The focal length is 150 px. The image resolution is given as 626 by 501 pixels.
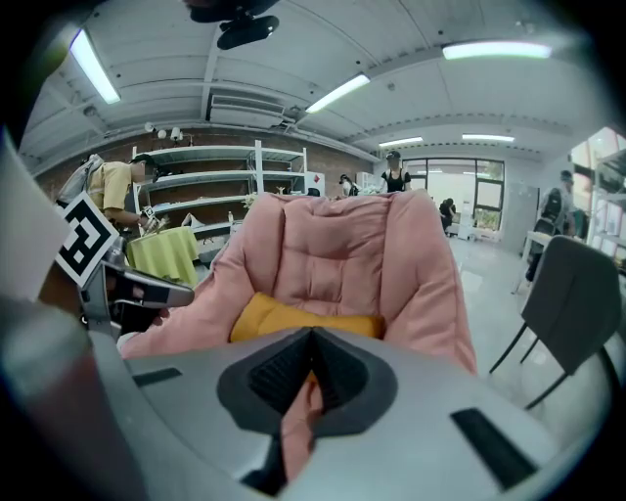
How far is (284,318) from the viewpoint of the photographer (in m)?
0.33

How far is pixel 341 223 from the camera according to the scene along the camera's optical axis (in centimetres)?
44.5

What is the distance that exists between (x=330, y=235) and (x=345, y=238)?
5.0cm

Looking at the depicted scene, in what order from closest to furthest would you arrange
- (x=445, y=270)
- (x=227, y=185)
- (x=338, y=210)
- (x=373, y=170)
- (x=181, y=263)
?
(x=445, y=270)
(x=338, y=210)
(x=181, y=263)
(x=227, y=185)
(x=373, y=170)

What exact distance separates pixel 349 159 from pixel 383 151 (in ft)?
4.74

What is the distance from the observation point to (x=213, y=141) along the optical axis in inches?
82.26

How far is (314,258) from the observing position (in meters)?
0.49

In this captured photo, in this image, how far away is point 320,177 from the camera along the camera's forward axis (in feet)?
10.16

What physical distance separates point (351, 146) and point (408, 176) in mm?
2878

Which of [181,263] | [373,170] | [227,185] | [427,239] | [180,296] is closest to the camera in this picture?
[180,296]

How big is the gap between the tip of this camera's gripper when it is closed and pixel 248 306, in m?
0.30

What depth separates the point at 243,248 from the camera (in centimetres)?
43.7

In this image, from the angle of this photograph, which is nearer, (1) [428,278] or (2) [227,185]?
(1) [428,278]

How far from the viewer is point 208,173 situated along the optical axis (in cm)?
179.0

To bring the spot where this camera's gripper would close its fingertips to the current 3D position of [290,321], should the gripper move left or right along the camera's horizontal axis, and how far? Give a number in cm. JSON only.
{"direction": "left", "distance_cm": 4.6}

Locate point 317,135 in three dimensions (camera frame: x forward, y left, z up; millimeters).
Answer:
(2946, -92, 2780)

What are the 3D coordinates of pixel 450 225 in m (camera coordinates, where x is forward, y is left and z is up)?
(3.447, -4.073, 0.840)

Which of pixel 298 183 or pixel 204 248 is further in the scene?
pixel 298 183

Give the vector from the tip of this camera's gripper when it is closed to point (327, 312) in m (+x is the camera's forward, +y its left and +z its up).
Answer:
(0.328, -0.049, -0.127)

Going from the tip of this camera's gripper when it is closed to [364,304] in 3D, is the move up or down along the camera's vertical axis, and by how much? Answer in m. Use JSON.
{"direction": "down", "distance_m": 0.089}

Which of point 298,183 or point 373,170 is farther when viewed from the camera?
point 373,170

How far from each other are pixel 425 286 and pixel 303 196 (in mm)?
490

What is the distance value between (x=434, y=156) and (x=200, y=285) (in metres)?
6.07

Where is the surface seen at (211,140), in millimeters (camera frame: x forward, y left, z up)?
(2064, 1918, 2140)

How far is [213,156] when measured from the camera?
2.04 metres

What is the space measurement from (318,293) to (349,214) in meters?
0.26

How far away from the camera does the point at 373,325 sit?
1.033ft
